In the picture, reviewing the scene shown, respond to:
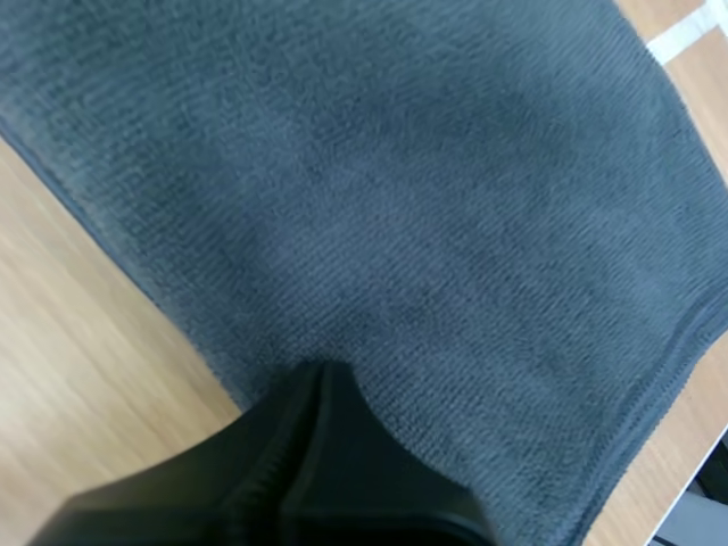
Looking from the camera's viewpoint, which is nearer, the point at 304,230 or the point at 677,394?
the point at 304,230

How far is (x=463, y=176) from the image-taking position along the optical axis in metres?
0.140

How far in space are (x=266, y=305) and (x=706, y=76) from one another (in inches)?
9.06

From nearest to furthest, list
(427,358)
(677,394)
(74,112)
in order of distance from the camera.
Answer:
1. (74,112)
2. (427,358)
3. (677,394)

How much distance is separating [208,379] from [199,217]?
43mm

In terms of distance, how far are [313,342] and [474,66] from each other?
0.101 meters

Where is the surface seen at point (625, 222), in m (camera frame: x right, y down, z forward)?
(0.093, -0.017, 0.162)

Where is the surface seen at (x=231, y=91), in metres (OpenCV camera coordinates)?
(-0.037, -0.047, 0.115)

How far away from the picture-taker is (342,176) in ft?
0.414

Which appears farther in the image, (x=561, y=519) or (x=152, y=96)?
(x=561, y=519)

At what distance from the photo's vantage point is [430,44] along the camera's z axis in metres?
0.136

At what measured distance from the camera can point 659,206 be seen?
168 mm

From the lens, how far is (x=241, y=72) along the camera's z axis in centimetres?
11.6

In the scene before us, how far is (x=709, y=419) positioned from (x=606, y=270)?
0.090 meters

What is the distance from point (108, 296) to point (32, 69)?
5.4 centimetres

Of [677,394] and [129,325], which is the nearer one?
[129,325]

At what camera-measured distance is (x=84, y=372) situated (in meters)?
0.108

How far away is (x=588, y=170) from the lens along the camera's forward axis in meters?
0.158

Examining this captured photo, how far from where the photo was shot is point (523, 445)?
0.140 meters

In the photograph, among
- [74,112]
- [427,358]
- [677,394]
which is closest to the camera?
[74,112]

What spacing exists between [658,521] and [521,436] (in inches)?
3.20

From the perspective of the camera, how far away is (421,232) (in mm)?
134

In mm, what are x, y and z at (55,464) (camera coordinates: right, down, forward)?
(-75, 46, 104)
